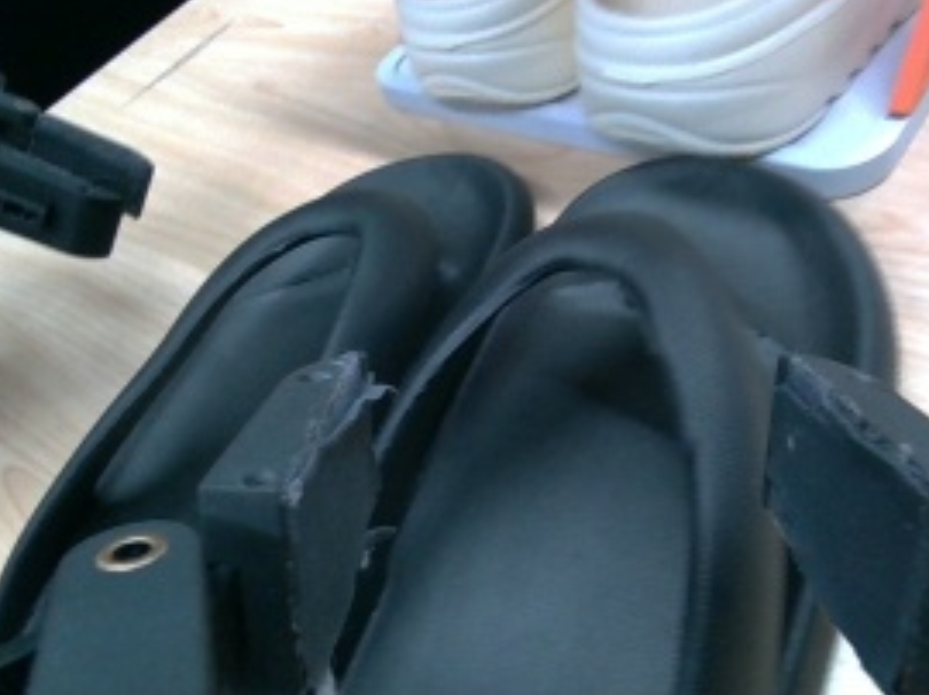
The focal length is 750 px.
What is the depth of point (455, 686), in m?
0.174
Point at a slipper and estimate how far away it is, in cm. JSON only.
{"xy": [566, 651], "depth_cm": 17.1}
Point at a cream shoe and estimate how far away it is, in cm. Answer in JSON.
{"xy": [727, 39], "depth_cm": 21.9}
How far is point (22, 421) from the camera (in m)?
0.299
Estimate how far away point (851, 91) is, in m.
0.258
